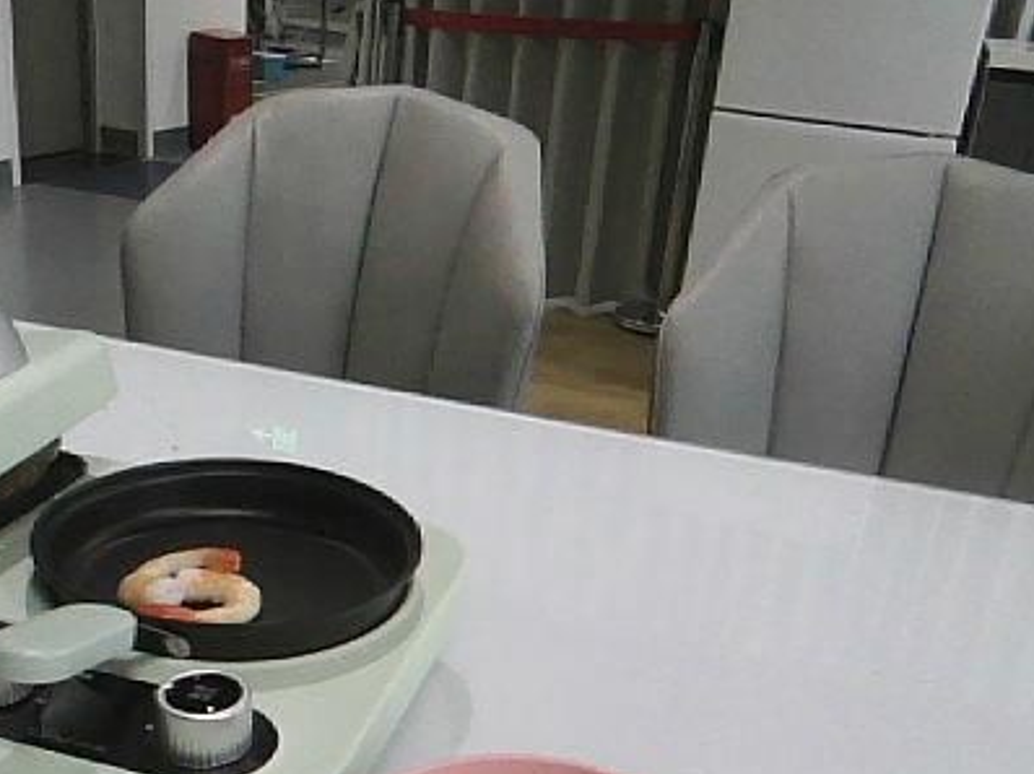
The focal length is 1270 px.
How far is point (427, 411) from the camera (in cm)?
93.8
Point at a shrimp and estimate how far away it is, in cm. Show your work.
Position in the image: (196, 585)
Endpoints: (120, 585), (255, 585)
Apparent span = 255 - 120 = 135 px
Physical span ≈ 5.5 cm
Depth = focal length × physical span / apparent span = 1270 × 5.5 / 135 = 51.7 cm
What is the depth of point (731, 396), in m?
1.263
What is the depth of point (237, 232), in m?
1.418
